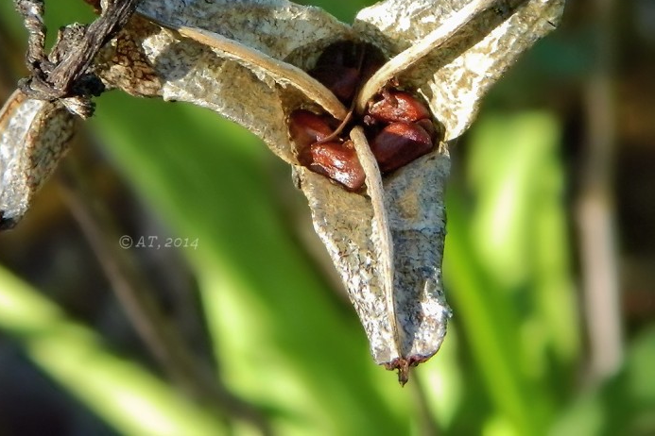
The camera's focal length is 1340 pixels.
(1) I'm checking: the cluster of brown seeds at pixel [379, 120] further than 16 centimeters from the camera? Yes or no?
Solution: No.
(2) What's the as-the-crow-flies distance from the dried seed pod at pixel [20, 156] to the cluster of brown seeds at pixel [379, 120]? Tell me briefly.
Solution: Close to 3.0 centimeters.
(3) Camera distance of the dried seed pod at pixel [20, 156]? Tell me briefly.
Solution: Somewhere near 10.8 centimeters.
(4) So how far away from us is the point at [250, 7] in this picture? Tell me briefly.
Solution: About 10.4 centimeters.
